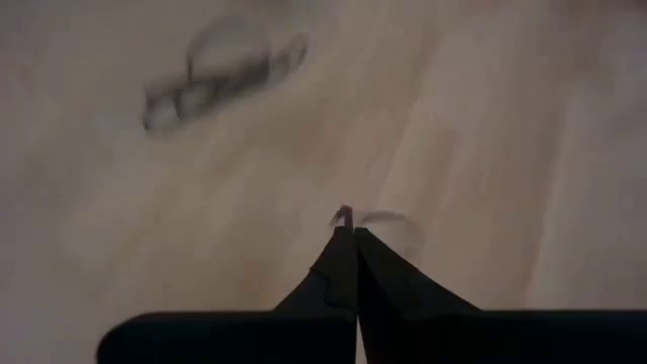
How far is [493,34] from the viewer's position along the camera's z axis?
12.20 inches

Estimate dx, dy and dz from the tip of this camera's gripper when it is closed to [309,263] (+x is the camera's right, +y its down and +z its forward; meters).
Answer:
(-0.020, 0.033, 0.107)

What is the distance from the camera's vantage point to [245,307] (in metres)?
0.20

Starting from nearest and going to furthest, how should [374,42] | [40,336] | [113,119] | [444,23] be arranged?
1. [40,336]
2. [113,119]
3. [374,42]
4. [444,23]

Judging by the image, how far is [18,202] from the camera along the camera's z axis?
19.6cm

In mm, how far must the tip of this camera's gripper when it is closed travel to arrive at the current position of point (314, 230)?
116

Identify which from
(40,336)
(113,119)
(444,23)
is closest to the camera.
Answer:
(40,336)

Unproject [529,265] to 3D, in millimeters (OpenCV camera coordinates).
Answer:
(153, 61, 244)

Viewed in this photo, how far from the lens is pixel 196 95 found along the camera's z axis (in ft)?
0.78

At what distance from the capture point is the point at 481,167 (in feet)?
0.86

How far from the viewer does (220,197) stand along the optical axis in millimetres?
218

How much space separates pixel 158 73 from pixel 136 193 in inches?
3.58

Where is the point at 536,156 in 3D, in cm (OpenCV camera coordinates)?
(17.9, -2.4, 27.6)

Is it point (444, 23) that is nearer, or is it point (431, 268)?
point (431, 268)

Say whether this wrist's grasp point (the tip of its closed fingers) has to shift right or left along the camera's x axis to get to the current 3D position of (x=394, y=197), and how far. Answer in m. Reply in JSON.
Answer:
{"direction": "right", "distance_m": 0.041}

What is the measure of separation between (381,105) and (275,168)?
10.1 cm

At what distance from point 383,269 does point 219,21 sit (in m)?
0.26

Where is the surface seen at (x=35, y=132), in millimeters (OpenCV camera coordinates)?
(-187, -34, 209)

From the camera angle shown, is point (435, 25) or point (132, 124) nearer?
point (132, 124)

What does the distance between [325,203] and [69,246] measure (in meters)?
0.16

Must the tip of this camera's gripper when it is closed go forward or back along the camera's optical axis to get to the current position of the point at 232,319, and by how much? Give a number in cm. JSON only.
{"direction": "back", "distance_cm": 7.4}

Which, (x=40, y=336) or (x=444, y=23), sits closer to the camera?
(x=40, y=336)

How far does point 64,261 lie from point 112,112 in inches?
3.93

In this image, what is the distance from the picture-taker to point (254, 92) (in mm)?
246

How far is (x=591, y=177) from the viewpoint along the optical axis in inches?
11.01

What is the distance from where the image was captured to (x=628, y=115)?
0.31 metres

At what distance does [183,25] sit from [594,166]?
364mm
